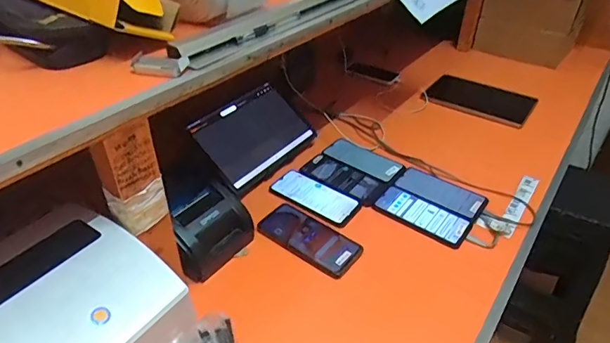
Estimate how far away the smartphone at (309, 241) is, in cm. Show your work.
Opposite edges: (268, 214), (353, 264)
Physical size across the line of sight ≈ 16.5 cm
Size in the image = √((353 - 268)² + (264 - 214)²) = 99 px
Focal length ≈ 440 px
Depth = focal length · physical size / size in the image = 440 · 16.5 / 99 = 73.3 cm
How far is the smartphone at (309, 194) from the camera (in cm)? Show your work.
Opposite edges: (279, 178), (352, 215)
Physical size across the line of sight ≈ 15.1 cm
Size in the image = √((352 - 279)² + (215 - 178)²) = 82 px
Depth = focal length · physical size / size in the image = 440 · 15.1 / 82 = 81.0 cm
